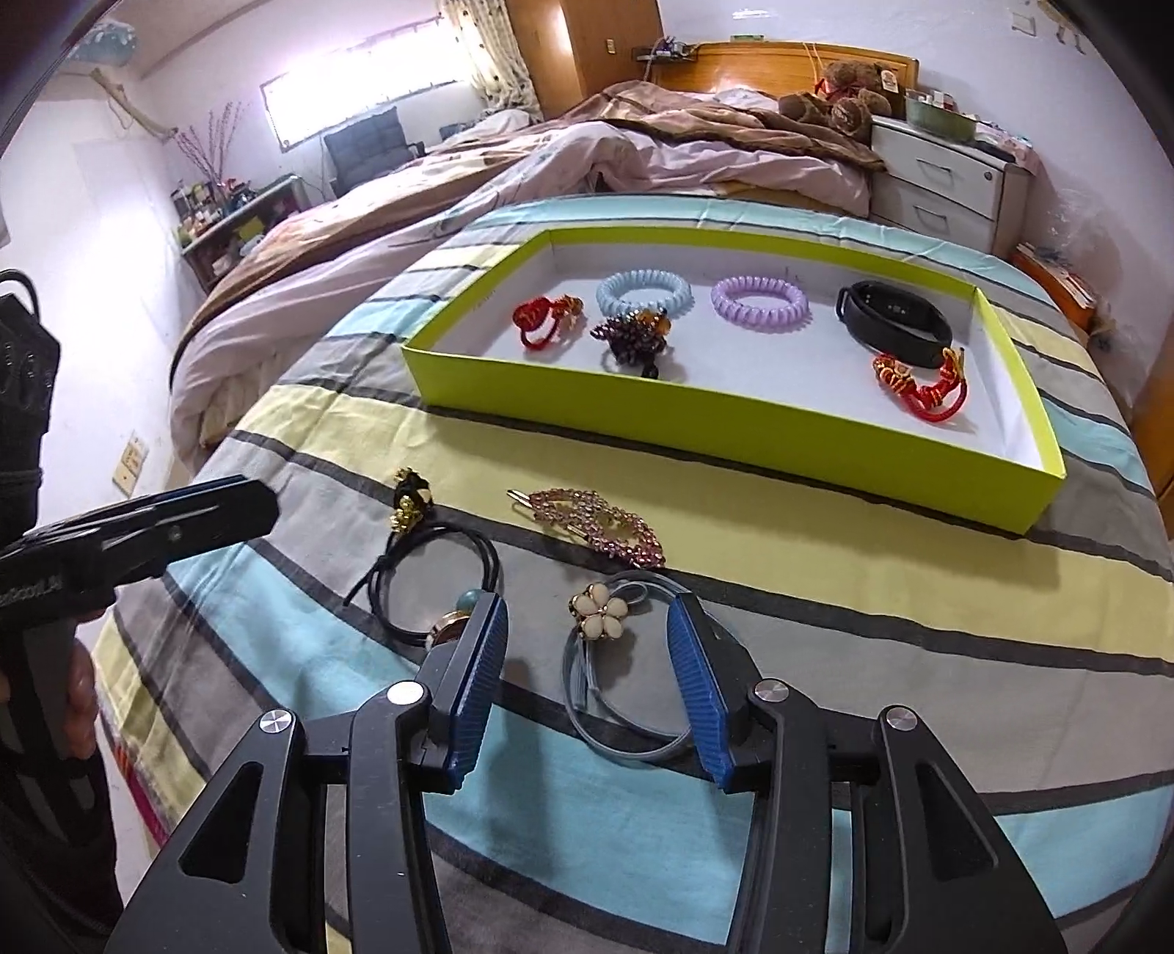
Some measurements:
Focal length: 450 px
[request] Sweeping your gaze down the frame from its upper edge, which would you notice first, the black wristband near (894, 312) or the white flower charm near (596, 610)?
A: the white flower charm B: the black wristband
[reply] B
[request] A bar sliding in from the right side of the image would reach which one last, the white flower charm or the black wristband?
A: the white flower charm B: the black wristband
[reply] A
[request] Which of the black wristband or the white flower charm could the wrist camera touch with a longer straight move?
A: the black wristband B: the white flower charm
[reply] A
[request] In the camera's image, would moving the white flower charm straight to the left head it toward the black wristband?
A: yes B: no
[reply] B
